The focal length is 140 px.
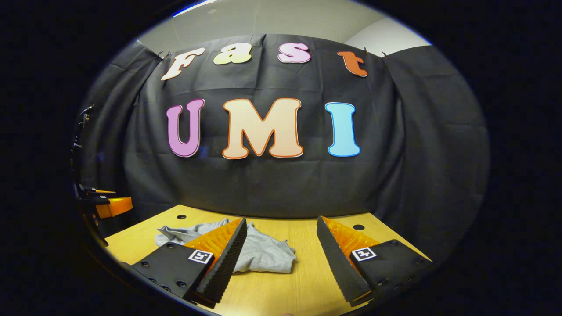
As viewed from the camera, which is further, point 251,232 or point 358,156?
point 358,156

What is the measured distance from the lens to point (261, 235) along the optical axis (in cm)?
46.1

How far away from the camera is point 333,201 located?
606mm

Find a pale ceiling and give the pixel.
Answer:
(272, 22)

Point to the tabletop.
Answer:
(307, 272)

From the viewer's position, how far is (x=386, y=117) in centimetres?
59.8

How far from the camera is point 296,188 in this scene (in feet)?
2.004

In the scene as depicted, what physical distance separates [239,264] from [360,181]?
0.631 m

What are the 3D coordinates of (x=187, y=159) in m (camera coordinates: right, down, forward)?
(-0.465, -0.008, 0.588)

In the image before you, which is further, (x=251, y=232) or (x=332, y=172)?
(x=332, y=172)

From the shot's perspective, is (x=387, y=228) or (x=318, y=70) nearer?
(x=387, y=228)

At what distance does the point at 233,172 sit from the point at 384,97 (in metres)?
0.991

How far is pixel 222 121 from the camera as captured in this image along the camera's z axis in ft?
1.939

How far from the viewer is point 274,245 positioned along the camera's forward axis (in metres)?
0.383

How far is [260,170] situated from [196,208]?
47.2 cm

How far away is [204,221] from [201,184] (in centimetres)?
20.8

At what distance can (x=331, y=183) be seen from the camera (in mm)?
606

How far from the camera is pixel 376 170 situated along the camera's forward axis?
59.6 cm

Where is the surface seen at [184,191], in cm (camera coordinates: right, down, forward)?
(-52.0, 18.4, 60.7)
